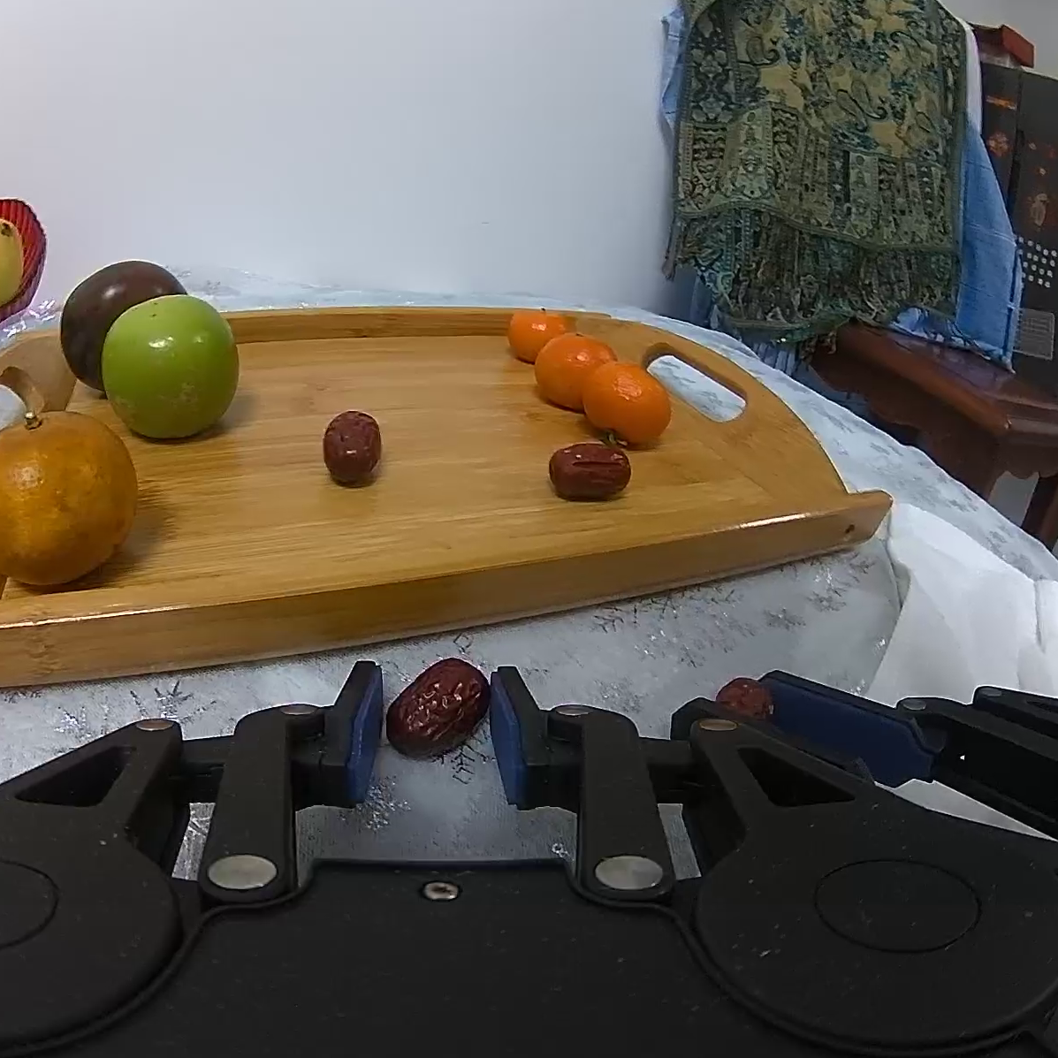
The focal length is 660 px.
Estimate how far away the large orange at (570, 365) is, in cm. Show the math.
Physical size ~ 3.7 cm
Edge pixels: (548, 399), (589, 337)
Size in the image = sqrt((589 - 548)**2 + (399 - 337)**2) = 74 px
Depth = focal length * physical size / size in the image = 660 * 3.7 / 74 = 33.0 cm
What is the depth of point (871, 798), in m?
0.064
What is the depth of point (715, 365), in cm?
33.1
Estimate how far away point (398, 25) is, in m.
0.550
